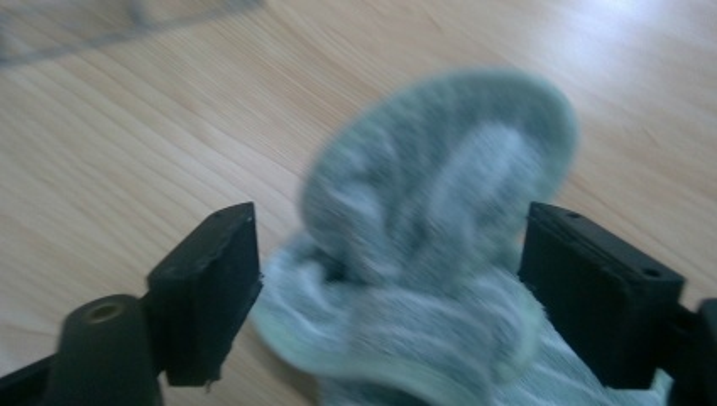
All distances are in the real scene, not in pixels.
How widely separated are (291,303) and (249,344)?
0.038 m

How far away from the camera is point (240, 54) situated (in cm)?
22.9

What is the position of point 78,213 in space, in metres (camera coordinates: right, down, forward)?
(-0.138, 0.006, 0.181)

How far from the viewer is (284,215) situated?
0.189m

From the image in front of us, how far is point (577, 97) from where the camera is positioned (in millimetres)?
240

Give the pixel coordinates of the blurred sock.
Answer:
[440,195]

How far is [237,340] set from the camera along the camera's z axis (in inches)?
6.46

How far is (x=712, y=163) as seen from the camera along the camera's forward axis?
229 mm

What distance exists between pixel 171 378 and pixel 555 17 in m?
0.318

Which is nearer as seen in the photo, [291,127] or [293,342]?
[293,342]

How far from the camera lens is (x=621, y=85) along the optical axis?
0.814 ft

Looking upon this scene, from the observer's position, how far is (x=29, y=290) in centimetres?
16.5

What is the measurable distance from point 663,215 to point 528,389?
13.9 cm

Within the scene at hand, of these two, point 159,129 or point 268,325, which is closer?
point 268,325

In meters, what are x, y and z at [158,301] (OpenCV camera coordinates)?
(-0.034, 0.017, 0.063)

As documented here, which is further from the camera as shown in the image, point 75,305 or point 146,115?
point 146,115

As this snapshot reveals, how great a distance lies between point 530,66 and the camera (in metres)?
0.247

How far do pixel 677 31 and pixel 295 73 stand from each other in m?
0.286
